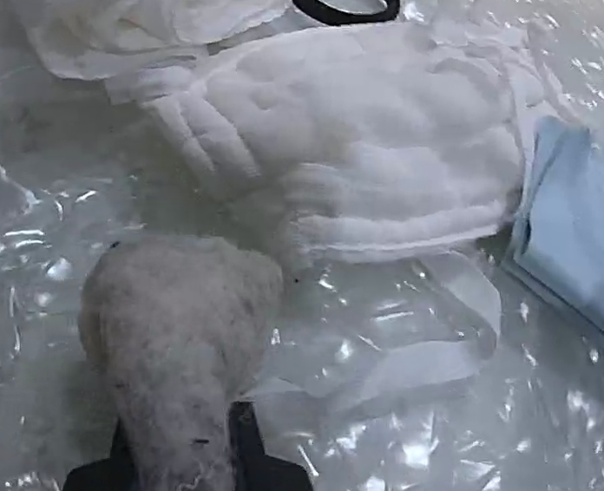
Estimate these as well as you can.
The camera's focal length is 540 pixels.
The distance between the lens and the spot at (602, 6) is 30 cm.
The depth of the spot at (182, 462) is 9 cm.
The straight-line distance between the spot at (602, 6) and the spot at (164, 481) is 38 cm.
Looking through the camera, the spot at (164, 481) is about 8 cm away.
